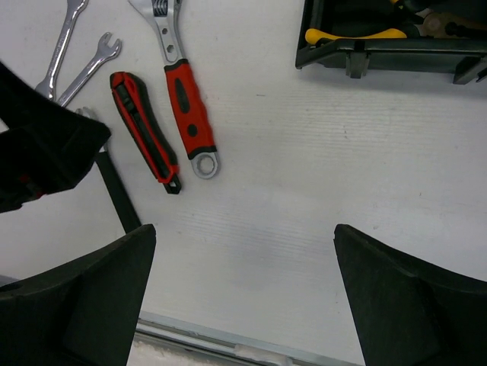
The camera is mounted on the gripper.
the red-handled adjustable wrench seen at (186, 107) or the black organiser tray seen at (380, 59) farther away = red-handled adjustable wrench
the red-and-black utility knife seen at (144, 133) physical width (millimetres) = 32
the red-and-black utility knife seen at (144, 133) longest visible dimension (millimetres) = 153
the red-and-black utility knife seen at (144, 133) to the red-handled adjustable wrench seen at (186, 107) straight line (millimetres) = 59
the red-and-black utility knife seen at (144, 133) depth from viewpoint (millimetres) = 339
